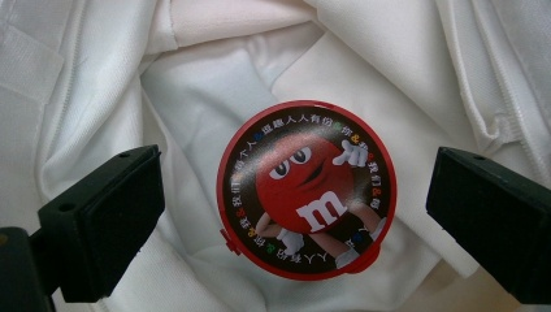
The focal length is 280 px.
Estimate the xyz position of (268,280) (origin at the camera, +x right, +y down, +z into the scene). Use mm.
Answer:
(-4, 63, 143)

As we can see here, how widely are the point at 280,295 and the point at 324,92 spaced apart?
0.12 m

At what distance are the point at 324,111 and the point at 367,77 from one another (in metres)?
0.09

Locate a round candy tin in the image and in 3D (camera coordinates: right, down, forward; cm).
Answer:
(307, 189), at (1.1, 1.1, 9.8)

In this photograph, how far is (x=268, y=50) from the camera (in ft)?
0.63

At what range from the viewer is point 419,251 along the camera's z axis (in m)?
0.14

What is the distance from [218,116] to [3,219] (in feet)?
0.38

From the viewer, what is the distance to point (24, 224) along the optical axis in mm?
113

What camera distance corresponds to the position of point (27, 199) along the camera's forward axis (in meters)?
0.12

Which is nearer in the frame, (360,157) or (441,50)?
(360,157)

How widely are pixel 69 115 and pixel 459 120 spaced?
200mm

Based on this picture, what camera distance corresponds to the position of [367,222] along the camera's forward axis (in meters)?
0.10

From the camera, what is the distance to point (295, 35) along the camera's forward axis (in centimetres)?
19.0

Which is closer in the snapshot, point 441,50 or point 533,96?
point 533,96

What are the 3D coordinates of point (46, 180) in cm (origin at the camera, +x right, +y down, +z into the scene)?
(-10.6, 1.1, 12.9)

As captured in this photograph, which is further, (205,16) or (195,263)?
(205,16)

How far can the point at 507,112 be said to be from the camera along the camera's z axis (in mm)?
112

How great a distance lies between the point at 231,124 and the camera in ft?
0.62
